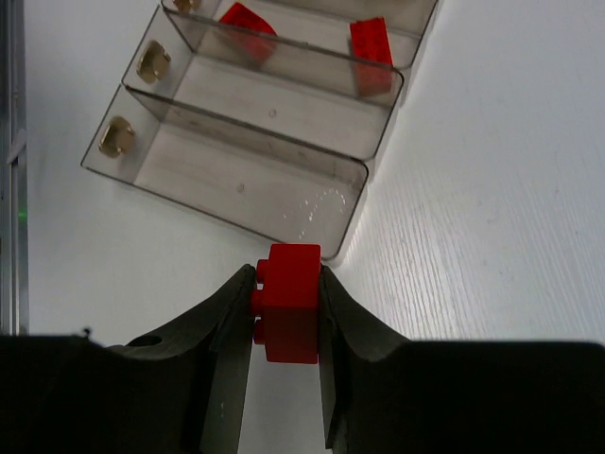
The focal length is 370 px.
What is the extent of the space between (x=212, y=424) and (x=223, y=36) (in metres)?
0.341

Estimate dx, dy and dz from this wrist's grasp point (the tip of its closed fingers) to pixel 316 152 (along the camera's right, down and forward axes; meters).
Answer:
(0.017, -0.079, 0.140)

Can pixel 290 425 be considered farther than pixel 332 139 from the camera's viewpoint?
No

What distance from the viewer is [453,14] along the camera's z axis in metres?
0.350

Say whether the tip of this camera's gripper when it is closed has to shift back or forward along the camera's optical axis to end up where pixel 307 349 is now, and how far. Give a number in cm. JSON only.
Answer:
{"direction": "back", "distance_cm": 1.9}

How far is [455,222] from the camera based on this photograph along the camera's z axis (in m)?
0.314

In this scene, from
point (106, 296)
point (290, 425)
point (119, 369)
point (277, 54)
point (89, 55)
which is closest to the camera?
point (119, 369)

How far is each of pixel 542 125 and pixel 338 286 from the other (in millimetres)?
300

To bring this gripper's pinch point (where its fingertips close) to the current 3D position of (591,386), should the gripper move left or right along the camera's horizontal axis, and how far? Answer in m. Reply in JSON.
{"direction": "right", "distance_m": 0.031}

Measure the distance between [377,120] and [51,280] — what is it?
353mm

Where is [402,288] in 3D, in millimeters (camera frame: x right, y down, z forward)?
(83, 47, 311)

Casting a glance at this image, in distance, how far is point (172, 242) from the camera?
0.351 m

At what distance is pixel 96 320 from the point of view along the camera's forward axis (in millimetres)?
348

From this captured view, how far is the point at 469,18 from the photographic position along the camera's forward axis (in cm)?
34.7

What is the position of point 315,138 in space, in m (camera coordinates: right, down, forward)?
(0.012, -0.088, 0.348)

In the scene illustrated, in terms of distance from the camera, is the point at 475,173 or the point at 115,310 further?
the point at 115,310

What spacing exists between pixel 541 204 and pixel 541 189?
0.043 feet

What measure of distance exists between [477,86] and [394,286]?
0.197 metres

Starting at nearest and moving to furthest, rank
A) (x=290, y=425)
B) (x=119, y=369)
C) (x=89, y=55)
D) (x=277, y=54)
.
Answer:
(x=119, y=369), (x=290, y=425), (x=277, y=54), (x=89, y=55)

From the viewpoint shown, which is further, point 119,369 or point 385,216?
point 385,216

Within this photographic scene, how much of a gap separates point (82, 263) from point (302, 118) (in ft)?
0.847

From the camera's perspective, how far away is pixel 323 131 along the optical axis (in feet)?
1.141

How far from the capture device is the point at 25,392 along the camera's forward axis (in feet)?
0.101

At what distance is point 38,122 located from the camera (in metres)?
0.403

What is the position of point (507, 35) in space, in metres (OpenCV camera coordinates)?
(0.189, -0.182, 0.338)

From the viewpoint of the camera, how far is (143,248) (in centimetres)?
35.5

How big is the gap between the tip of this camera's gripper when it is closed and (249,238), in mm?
196
